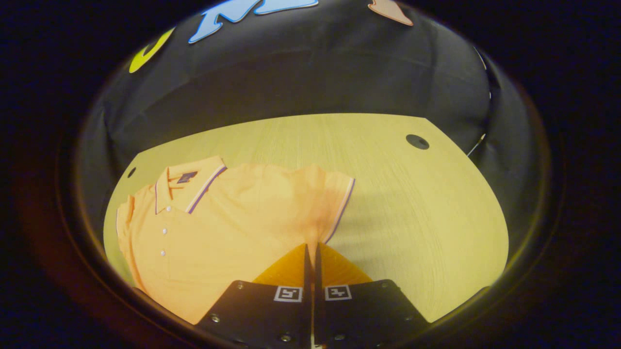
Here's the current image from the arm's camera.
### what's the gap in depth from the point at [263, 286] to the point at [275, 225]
0.100 meters

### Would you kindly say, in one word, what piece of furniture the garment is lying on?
Table

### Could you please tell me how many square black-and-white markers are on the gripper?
Two markers

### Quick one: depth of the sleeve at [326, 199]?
0.182 meters

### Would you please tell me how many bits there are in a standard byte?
Eight bits

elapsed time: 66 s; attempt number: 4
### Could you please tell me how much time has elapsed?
66 seconds

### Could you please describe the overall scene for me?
A fisheye view shows a peach-orange polo shirt with a striped collar spread out on a light wood-look surface. A dark gripper with orange-yellow fingertips reaches in from the bottom. Behind the surface is a black backdrop with large colourful letter shapes along the top.

